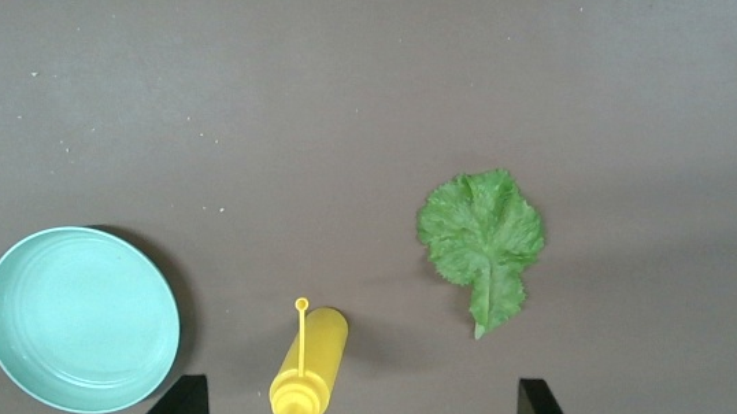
The yellow squeeze bottle at (300, 388) is the target. Which way does the lettuce leaf at (480, 230) have to move in the image to reach it, right or left?
left
With respect to the picture, does the lettuce leaf at (480, 230) head down or up to reach the yellow squeeze bottle at (300, 388)?
down
